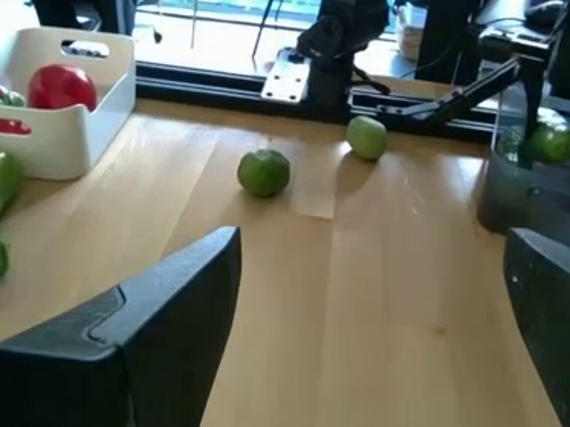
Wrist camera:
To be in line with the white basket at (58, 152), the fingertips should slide 10.4 in left.
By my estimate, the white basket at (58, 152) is 18.0 in from the camera.
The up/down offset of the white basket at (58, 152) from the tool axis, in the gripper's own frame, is 3.6 in down.
